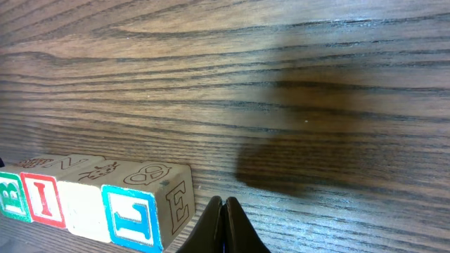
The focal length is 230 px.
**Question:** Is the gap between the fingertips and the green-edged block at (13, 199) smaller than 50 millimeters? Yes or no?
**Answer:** No.

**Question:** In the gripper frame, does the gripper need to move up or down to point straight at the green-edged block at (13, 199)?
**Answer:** Down.

